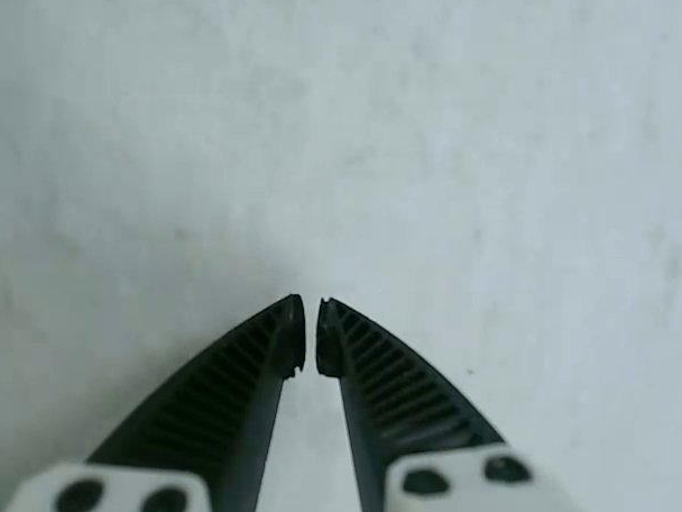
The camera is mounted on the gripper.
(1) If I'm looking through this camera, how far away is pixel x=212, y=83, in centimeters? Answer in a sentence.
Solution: Pixel x=212, y=83 lies at roughly 15.3 cm from the camera.
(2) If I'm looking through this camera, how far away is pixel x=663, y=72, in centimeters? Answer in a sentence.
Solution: Pixel x=663, y=72 lies at roughly 20.1 cm from the camera.
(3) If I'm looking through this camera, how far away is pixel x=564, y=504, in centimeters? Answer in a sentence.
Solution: Pixel x=564, y=504 lies at roughly 7.5 cm from the camera.
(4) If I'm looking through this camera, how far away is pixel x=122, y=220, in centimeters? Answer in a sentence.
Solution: Pixel x=122, y=220 lies at roughly 14.6 cm from the camera.
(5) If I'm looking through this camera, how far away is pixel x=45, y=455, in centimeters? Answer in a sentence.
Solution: Pixel x=45, y=455 lies at roughly 13.9 cm from the camera.
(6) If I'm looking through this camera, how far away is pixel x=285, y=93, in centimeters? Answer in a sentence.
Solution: Pixel x=285, y=93 lies at roughly 15.9 cm from the camera.
